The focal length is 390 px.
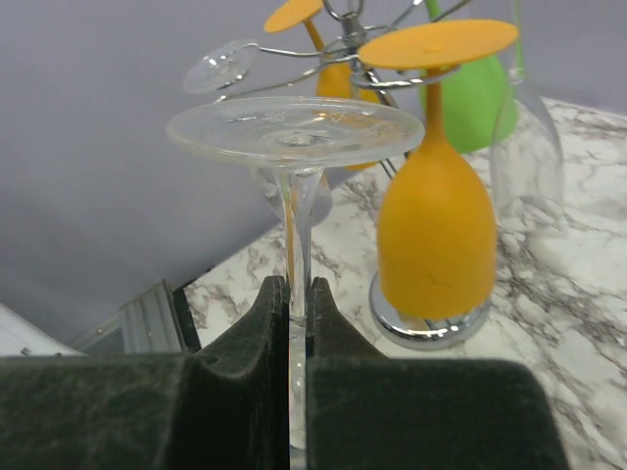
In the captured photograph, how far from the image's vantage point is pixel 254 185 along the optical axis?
0.684 m

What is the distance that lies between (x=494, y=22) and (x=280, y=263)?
485 mm

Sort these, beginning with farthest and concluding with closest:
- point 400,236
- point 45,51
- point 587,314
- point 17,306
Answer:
point 17,306
point 45,51
point 587,314
point 400,236

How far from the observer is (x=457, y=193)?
21.9 cm

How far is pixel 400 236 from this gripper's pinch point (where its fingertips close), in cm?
10.6

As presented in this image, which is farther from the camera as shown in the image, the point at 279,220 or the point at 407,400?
the point at 279,220

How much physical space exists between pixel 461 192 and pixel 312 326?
15.9 centimetres

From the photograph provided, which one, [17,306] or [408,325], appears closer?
[408,325]

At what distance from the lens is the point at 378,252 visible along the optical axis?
10.47 inches

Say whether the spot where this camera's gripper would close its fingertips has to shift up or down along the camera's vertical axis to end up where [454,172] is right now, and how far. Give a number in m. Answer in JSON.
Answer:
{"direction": "up", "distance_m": 0.057}

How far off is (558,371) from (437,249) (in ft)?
0.831

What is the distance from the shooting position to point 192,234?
67.8 cm

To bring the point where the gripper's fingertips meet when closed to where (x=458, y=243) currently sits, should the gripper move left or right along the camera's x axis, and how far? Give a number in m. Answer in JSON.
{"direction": "right", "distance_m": 0.090}

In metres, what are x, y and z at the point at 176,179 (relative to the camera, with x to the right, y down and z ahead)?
(-0.224, -0.093, 0.614)

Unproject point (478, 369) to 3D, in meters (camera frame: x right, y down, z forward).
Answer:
(0.014, 0.011, 0.033)

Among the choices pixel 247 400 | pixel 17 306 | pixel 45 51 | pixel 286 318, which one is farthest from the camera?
pixel 17 306

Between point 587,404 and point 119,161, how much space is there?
63.8cm

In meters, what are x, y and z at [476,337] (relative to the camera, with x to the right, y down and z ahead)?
(0.179, 0.111, 0.427)

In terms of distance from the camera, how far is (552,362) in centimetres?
38.1

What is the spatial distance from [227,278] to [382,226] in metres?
0.446

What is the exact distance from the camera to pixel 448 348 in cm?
43.0

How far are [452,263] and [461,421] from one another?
21.6cm

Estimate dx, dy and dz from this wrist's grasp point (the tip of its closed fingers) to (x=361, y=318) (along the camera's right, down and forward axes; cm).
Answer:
(6.5, 8.5, 34.8)

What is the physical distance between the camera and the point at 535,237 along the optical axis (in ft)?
1.591

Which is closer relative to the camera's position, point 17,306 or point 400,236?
point 400,236

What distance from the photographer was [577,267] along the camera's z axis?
438 mm

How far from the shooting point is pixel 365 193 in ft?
2.176
